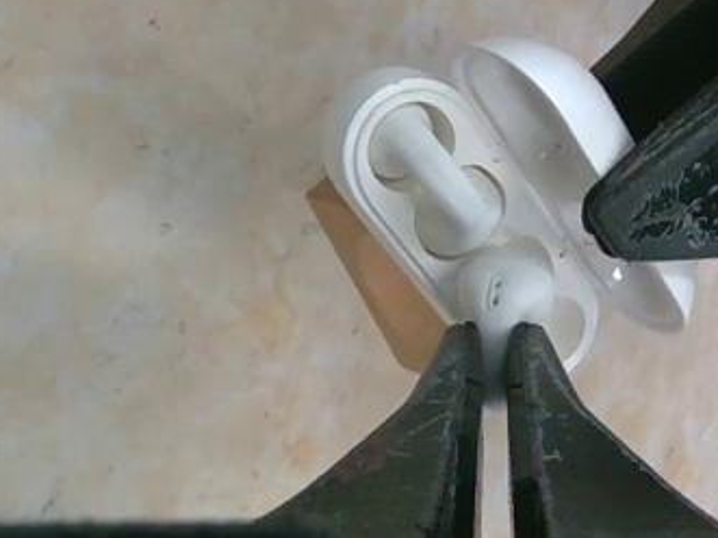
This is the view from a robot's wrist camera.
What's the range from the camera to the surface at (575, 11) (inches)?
13.4 inches from the camera.

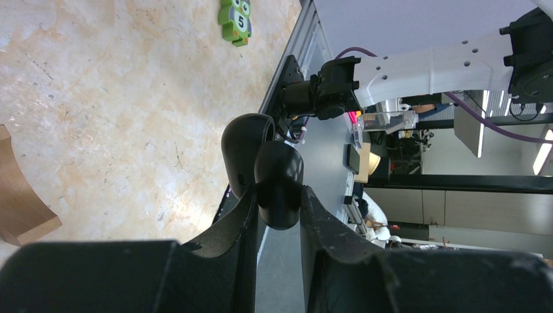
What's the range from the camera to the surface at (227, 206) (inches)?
15.7 inches from the camera.

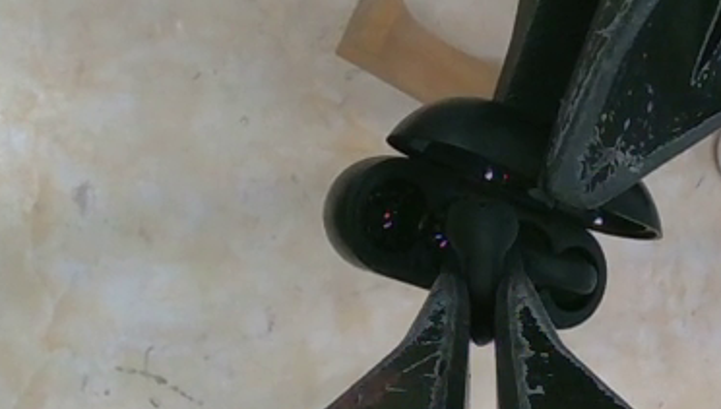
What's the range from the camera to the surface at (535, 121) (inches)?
6.6 inches from the camera.

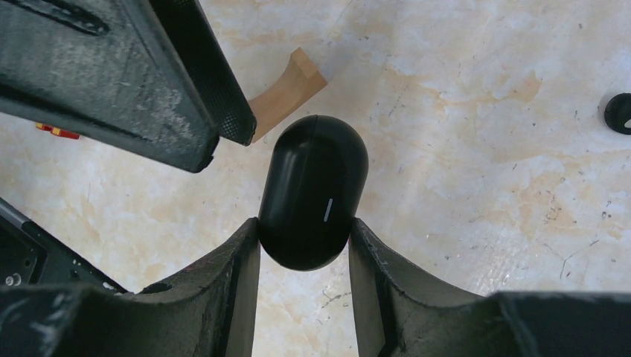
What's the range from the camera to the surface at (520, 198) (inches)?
8.0 inches from the camera.

